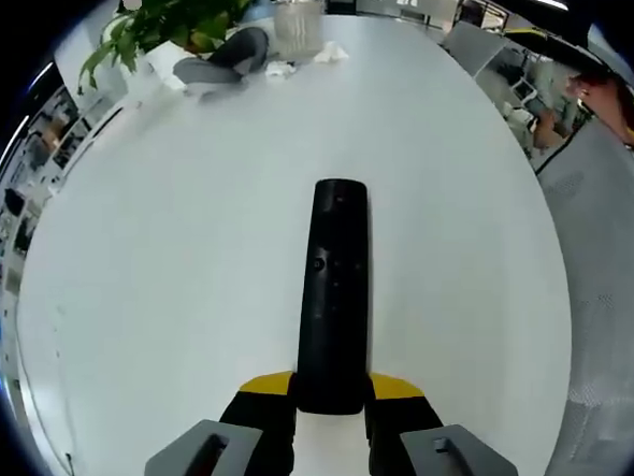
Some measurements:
Q: From the camera's point of view, is pixel x=394, y=218 more than 20 cm away? Reply YES or NO.
A: NO
Q: From the camera's point of view, is pixel x=409, y=90 more than 36 cm away? Reply YES or NO.
A: NO
Q: From the camera's point of view, is pixel x=273, y=247 more than 30 cm away? Reply YES or NO.
A: NO
Q: From the camera's point of view, is pixel x=270, y=70 more than 20 cm away? Reply YES or NO.
A: YES
Q: From the camera's point of view, is pixel x=380, y=218 more than 20 cm away? Reply YES or NO.
A: NO
